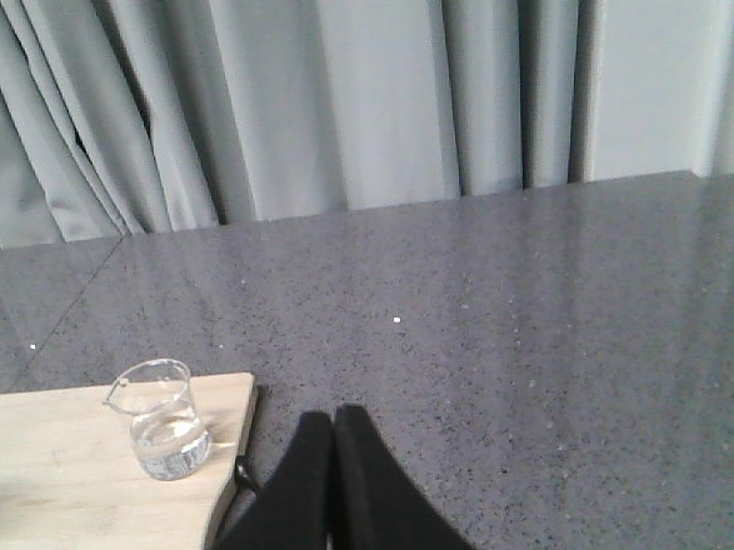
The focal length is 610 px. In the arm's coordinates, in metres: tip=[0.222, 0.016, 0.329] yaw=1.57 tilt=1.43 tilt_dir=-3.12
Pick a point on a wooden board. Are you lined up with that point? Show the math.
Wooden board: pixel (49, 511)
Spot straight below the gripper: below the picture
Offset right in the picture ≈ -0.212 m
Offset up in the picture ≈ 0.178 m
Picture right, in the arm's axes = (cos(yaw), sin(yaw)) = (cos(1.57), sin(1.57)) = (0.001, 1.000)
Picture up, in the arm's axes = (-sin(yaw), cos(yaw)) = (-1.000, 0.001)
Move = offset right * picture right + offset up * picture up = -0.212 * (0.001, 1.000) + 0.178 * (-1.000, 0.001) = (-0.178, -0.212) m
Target = tip + move = (0.222, 0.016) + (-0.178, -0.212) = (0.044, -0.196) m
Distance to move = sqrt((-0.178)^2 + (-0.212)^2) = 0.277 m
Lined up (within 0.02 m)? 0.277 >= 0.02, so no
